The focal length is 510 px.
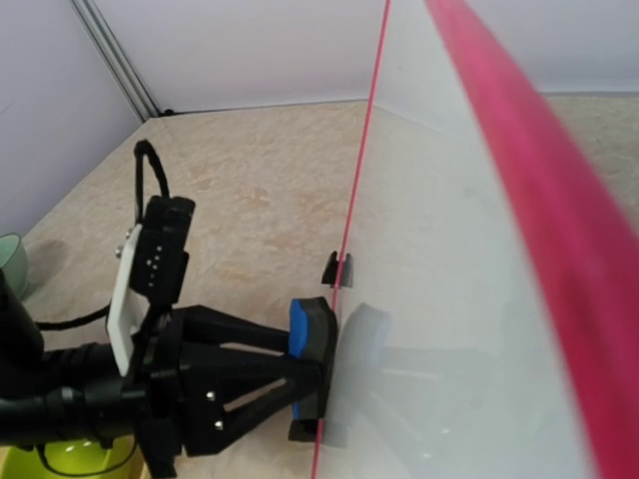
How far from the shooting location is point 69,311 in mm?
532

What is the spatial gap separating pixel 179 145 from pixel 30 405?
53.6cm

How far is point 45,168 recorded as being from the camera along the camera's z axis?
89.4 cm

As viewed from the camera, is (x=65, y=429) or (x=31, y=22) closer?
(x=65, y=429)

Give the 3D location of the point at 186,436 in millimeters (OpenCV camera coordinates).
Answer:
(-71, 108, 265)

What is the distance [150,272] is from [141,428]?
81mm

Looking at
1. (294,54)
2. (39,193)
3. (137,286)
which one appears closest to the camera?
(137,286)

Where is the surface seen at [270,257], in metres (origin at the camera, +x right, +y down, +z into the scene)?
(-0.042, 0.017, 0.482)

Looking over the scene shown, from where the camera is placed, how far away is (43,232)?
0.700 metres

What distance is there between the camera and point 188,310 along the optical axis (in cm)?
30.3

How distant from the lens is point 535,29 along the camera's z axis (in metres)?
0.534

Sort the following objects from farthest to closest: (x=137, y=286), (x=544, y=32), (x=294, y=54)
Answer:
(x=294, y=54) > (x=544, y=32) > (x=137, y=286)

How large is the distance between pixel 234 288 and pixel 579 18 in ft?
1.543

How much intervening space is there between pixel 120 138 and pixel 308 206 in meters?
0.679

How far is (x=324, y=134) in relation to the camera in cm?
61.5

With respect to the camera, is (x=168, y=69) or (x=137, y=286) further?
(x=168, y=69)

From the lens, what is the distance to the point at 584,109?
20.00 inches

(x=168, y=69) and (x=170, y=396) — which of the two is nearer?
(x=170, y=396)

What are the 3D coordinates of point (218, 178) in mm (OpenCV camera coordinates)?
(-120, -77, 625)

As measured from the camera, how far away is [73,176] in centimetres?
94.9

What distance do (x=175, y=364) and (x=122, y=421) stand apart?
5.2 centimetres

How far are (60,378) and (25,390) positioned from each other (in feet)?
0.070

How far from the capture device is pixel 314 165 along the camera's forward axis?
57.2 centimetres
